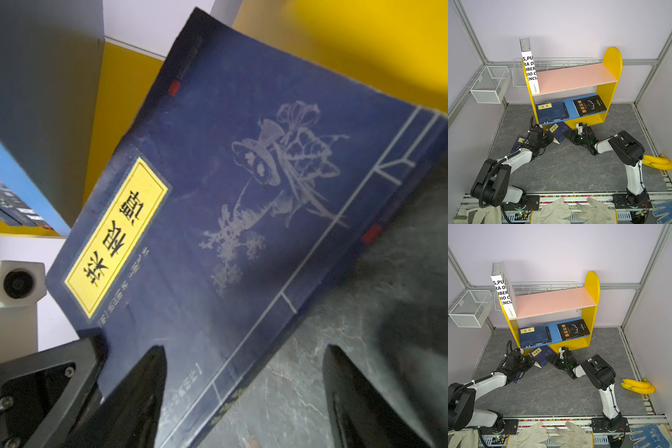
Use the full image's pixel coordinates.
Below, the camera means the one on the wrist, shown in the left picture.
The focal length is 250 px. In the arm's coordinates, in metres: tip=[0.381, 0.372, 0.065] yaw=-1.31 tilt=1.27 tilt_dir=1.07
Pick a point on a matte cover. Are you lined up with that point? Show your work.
Matte cover: pixel (250, 218)
Where the gripper would land, going straight down: (240, 359)
Error right in the image ≈ 0.004 m
Error up in the image ≈ 0.051 m
Image right, in the arm's axes = (cos(yaw), sin(yaw)) = (cos(-1.31), sin(-1.31)) = (0.258, -0.966)
Image up, in the arm's axes = (-sin(yaw), cos(yaw)) = (0.966, 0.258)
Move = error right × image right + error up × image up = 0.004 × (0.258, -0.966) + 0.051 × (0.966, 0.258) = (0.050, 0.009) m
Target = tip + move = (0.381, 0.372) + (0.050, 0.009) = (0.431, 0.381) m
Length of the move = √(0.050² + 0.009²) = 0.051 m
Lined up (within 0.02 m)? 0.051 ≥ 0.02, so no
